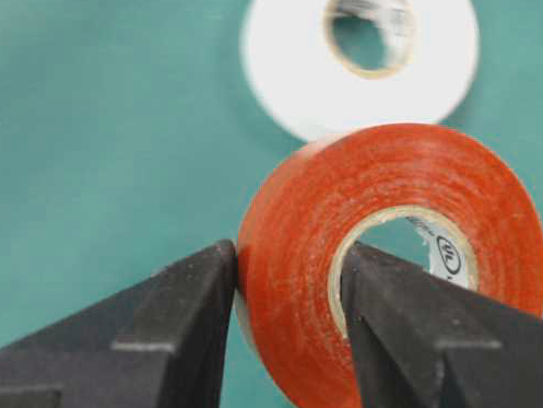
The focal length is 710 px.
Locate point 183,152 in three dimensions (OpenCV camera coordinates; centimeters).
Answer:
(-2.9, -1.7, 23.1)

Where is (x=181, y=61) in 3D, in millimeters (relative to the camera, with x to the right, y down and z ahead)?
(-30, -47, 238)

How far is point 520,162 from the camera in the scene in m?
0.263

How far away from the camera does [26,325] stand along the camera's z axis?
0.208 metres

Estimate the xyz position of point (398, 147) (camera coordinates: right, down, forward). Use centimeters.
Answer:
(2.7, -1.2, 15.3)

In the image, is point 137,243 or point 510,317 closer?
point 510,317

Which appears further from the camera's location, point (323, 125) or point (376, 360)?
point (323, 125)

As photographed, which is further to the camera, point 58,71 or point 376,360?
point 58,71

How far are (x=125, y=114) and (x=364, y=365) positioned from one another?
0.132m

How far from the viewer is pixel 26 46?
22.5cm

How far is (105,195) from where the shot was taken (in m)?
0.222

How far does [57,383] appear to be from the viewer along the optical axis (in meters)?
0.078

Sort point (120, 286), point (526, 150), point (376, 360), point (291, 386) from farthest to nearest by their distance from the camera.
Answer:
point (526, 150), point (120, 286), point (291, 386), point (376, 360)

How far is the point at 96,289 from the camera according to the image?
8.49 inches

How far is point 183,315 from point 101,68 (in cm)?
14.9

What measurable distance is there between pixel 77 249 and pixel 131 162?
3.3 cm

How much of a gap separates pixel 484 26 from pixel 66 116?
0.157 m

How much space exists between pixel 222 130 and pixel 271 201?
9.4 cm

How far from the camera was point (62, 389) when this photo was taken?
3.06 inches

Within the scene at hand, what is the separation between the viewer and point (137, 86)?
0.760ft

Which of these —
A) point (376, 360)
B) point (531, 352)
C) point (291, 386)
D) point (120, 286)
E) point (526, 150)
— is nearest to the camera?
point (531, 352)

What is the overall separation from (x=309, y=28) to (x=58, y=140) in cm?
8.7

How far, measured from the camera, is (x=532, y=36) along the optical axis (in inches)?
10.86
